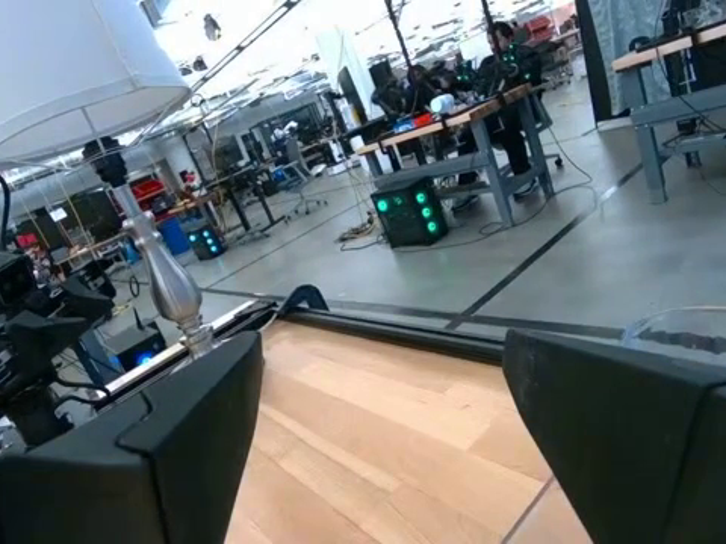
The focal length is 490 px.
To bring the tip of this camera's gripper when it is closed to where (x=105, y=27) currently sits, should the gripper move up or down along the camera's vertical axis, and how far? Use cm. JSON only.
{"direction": "up", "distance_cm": 26.9}

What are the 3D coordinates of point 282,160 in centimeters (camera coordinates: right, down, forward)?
(-97.2, -132.6, 583.7)

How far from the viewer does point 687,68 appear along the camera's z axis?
253.5cm

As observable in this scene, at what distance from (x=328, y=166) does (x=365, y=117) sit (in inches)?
65.30

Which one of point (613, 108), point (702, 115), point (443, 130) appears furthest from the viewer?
point (613, 108)

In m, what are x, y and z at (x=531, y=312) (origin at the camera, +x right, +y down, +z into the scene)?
(0.778, 0.185, 2.311)

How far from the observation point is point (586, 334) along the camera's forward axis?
1.983m

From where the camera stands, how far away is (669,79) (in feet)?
8.564

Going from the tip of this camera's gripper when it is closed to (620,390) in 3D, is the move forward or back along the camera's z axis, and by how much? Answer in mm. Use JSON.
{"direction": "back", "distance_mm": 37}

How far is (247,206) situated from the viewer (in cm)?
620.4

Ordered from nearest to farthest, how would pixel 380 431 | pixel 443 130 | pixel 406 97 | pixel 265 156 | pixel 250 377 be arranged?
pixel 250 377, pixel 380 431, pixel 443 130, pixel 406 97, pixel 265 156

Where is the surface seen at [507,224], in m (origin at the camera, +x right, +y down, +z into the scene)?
(1.015, -0.337, 3.520)

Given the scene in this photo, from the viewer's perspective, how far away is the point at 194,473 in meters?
0.069

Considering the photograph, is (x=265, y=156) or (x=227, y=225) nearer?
(x=265, y=156)

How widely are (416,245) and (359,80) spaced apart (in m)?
1.945

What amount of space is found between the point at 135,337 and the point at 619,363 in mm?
2734

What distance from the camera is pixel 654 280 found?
2164 mm

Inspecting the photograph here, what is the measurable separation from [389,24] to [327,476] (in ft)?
18.062

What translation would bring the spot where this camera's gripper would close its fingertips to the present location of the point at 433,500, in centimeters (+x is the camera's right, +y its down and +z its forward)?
(4.2, 14.0, 23.2)

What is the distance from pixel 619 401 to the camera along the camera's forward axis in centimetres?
7.2

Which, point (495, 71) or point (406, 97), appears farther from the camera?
point (406, 97)

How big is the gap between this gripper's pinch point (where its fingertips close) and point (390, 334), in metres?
0.477

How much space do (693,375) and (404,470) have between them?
0.343 m

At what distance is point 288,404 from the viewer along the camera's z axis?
1.784 ft

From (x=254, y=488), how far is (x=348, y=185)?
576.6cm

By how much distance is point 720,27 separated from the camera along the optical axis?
2147mm

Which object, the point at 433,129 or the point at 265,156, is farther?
the point at 265,156
